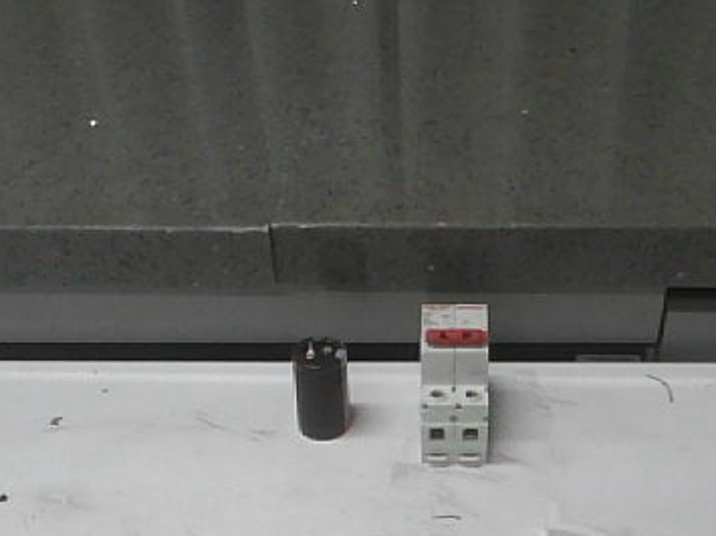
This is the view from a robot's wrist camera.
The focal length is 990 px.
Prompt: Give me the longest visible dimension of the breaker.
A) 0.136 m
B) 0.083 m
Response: B

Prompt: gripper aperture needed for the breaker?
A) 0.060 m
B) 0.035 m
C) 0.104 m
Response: B

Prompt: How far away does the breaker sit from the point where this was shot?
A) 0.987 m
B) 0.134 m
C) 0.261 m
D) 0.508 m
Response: D

